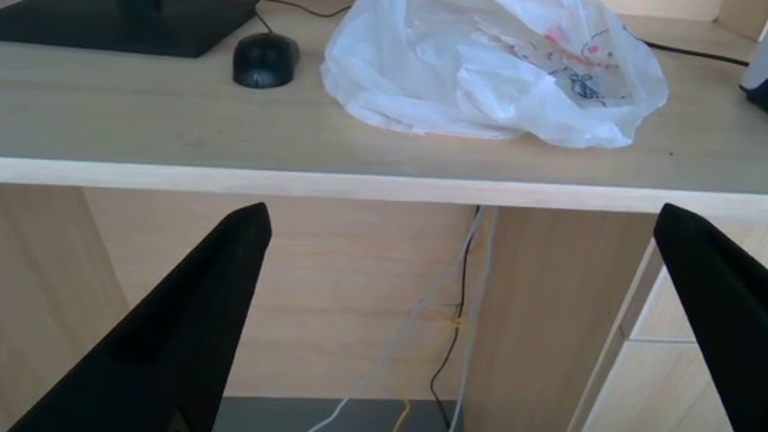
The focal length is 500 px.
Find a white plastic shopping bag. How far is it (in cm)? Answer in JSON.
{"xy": [476, 52], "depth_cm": 30.3}
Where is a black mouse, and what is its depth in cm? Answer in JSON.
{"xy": [266, 52], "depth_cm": 42.0}
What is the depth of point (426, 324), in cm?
104.8
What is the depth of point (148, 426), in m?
0.071
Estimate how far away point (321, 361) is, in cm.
114.4
